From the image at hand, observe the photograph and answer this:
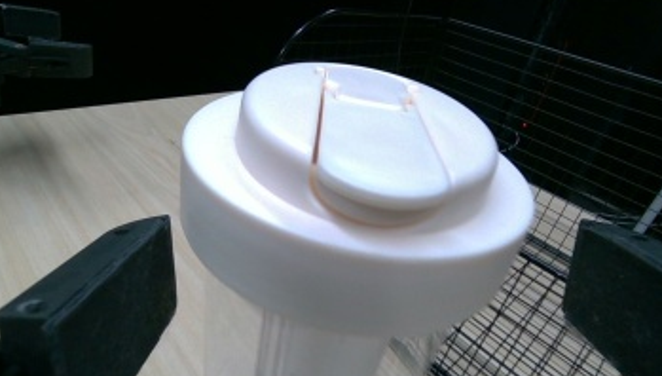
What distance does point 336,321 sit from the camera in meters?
0.074

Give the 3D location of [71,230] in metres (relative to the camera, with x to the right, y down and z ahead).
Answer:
(-0.189, 0.031, 0.295)

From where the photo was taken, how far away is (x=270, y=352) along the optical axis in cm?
9.4

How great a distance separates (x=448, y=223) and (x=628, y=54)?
1.642 meters

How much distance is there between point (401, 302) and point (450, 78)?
1.699 metres

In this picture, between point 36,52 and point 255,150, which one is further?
point 36,52

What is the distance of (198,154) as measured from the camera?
8.5cm

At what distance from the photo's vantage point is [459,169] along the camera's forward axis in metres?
0.079

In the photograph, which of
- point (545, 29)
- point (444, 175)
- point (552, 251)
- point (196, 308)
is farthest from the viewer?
point (545, 29)

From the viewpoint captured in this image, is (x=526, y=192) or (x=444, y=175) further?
(x=526, y=192)

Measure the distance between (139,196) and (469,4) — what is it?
1490 mm

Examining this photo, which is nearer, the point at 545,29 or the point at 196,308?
the point at 196,308

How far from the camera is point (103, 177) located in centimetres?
35.9

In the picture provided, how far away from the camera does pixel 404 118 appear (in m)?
0.095

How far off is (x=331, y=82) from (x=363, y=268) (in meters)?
0.056

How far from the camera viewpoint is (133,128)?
1.469 ft

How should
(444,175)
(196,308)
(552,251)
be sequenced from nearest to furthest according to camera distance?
(444,175)
(196,308)
(552,251)

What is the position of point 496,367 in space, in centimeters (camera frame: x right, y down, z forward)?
(10.5, 11.4, 25.9)

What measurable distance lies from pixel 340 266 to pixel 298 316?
0.55 inches

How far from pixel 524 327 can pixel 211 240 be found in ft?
0.920

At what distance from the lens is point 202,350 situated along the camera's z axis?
233 mm

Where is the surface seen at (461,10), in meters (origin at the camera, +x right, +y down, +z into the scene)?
(0.478, -0.648, 1.522)

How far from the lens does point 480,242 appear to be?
77 mm
